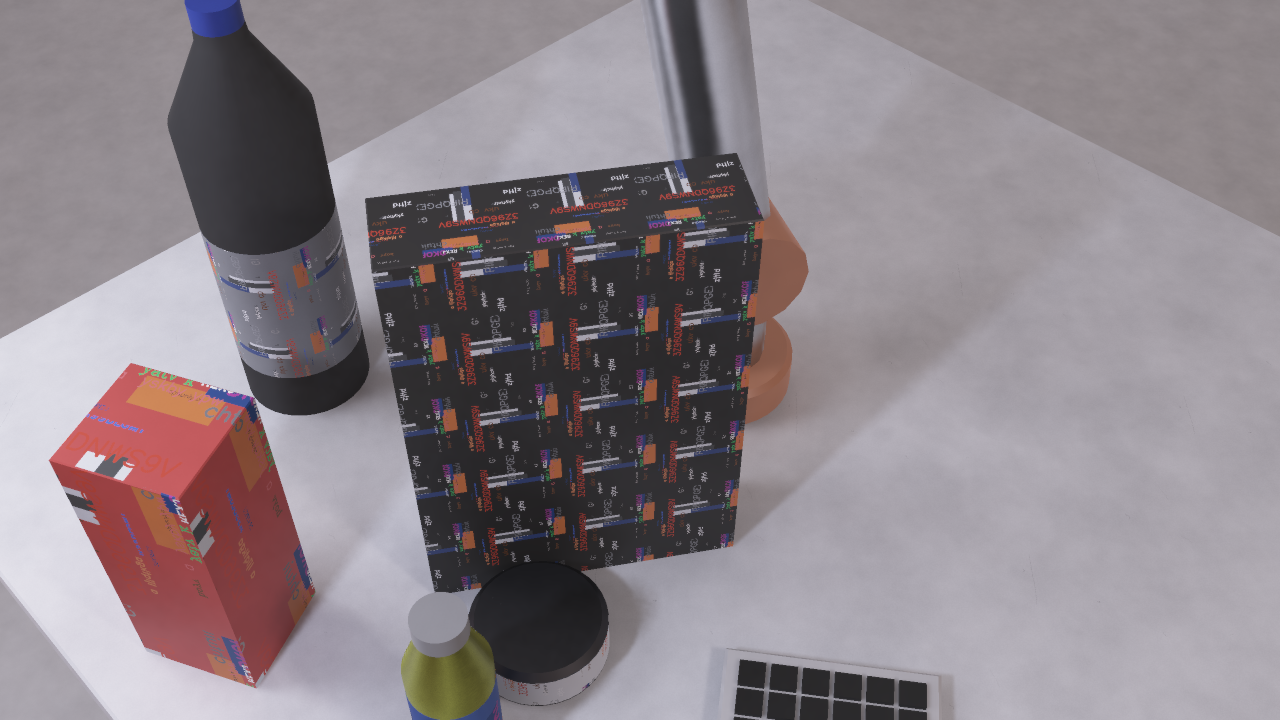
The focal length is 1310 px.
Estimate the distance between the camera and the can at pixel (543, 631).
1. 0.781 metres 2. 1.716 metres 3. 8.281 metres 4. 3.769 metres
1

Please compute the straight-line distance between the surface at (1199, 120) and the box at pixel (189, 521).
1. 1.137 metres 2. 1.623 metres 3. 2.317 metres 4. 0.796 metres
3

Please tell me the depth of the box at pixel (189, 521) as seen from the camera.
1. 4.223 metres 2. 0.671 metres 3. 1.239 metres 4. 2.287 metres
2

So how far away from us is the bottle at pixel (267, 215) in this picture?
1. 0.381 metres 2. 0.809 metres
2

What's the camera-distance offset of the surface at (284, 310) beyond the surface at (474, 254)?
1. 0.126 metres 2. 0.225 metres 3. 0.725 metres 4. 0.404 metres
2

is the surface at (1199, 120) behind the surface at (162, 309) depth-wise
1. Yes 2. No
1

